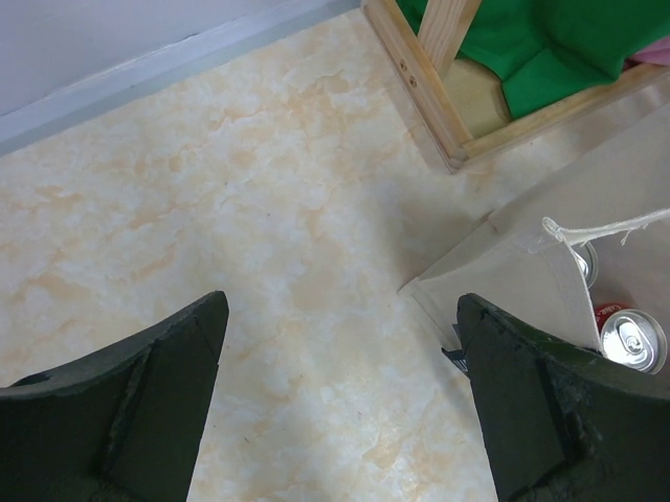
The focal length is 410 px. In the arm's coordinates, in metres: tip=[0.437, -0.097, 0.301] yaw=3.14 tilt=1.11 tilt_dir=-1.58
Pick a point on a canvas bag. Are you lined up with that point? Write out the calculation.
Canvas bag: pixel (605, 201)
Spot straight below the gripper: (343, 333)
Gap right in the picture: about 0.148 m
Gap up in the picture: about 0.065 m
Picture right, in the arm's axes = (cos(yaw), sin(yaw)) = (cos(3.14), sin(3.14)) = (-1.000, 0.002)
Picture up, in the arm's axes = (-sin(yaw), cos(yaw)) = (-0.002, -1.000)
Move = gap right * picture right + gap up * picture up = 0.148 * (-1.000, 0.002) + 0.065 * (-0.002, -1.000) = (-0.148, -0.065) m
New position = tip + move = (0.437, -0.097) + (-0.148, -0.065) = (0.289, -0.162) m
Distance to move = sqrt((-0.148)^2 + (-0.065)^2) = 0.162 m
Lined up (within 0.02 m)? 0.162 >= 0.02, so no
